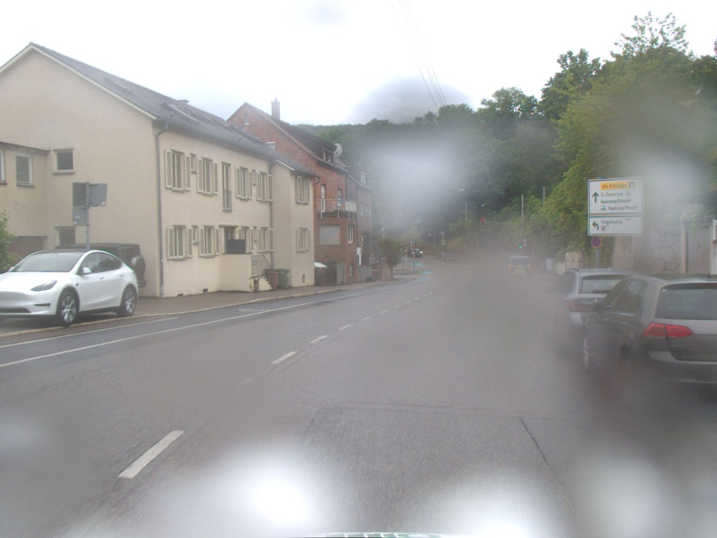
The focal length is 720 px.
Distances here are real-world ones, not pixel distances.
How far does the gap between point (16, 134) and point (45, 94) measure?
1.93m

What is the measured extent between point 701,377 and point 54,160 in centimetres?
2604

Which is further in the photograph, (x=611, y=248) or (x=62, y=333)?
(x=611, y=248)

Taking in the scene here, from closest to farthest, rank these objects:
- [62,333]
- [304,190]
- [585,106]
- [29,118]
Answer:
[62,333], [29,118], [585,106], [304,190]

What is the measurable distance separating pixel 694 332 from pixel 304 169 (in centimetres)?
3605

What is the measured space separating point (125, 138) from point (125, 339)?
15832 millimetres

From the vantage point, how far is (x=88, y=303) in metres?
16.2

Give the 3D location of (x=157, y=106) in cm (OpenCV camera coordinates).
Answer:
(-760, -583, 2713)

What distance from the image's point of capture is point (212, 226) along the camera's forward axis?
32.6 metres

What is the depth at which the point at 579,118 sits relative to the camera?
119ft

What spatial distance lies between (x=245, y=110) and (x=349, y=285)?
1618 cm

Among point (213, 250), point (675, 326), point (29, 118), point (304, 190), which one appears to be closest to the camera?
point (675, 326)

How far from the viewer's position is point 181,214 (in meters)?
29.3

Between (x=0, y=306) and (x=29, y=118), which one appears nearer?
(x=0, y=306)

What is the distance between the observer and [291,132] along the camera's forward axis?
5421 cm

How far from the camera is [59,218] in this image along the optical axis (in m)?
27.9

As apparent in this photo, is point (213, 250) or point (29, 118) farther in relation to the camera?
point (213, 250)

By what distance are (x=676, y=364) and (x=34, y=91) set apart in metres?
26.9

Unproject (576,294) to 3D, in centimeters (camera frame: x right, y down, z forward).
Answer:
(369, 42, 1233)

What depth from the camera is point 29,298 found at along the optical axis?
48.1 ft

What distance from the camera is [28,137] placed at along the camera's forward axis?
28.1 meters

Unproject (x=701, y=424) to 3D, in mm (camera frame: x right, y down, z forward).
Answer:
(3467, 1495, 7386)

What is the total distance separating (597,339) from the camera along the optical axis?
10.3 metres
